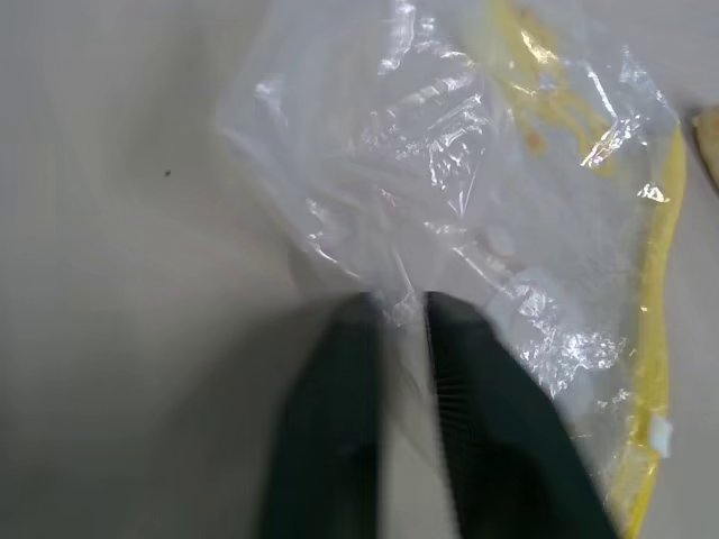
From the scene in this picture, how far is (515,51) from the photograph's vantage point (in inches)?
5.89

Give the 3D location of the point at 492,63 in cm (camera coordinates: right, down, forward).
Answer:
(4.2, -6.6, 13.9)

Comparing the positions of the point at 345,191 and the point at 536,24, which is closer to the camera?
the point at 345,191

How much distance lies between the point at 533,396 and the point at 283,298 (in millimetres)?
52

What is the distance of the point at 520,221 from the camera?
13.2 cm

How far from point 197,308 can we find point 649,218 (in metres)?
0.160

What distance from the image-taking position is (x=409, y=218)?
11.1 centimetres

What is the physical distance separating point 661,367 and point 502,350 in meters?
0.096

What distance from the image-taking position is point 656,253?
15.6cm

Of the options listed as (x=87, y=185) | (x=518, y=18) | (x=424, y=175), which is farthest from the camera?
(x=518, y=18)

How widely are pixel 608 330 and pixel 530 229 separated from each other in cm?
4.0

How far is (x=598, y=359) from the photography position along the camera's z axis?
0.132 meters

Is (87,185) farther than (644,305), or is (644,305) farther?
(644,305)

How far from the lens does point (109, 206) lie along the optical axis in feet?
0.282

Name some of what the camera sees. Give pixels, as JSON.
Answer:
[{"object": "film", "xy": [449, 201]}]

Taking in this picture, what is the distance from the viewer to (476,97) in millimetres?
129

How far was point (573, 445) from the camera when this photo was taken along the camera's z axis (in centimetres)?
6.4

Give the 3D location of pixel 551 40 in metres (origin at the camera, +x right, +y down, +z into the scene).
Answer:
(0.072, -0.087, 0.165)
